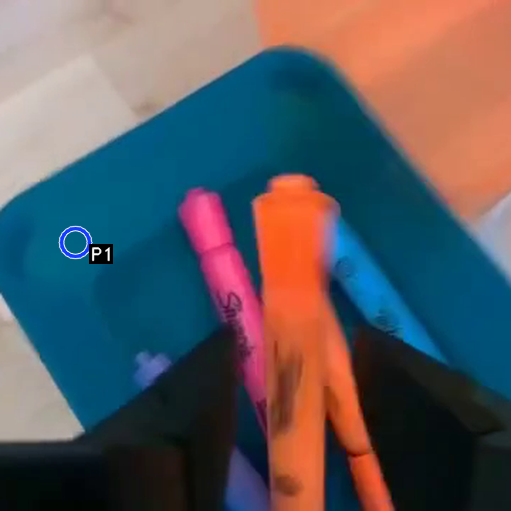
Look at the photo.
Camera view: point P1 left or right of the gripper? left
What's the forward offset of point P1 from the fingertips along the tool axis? approximately 0.064 metres
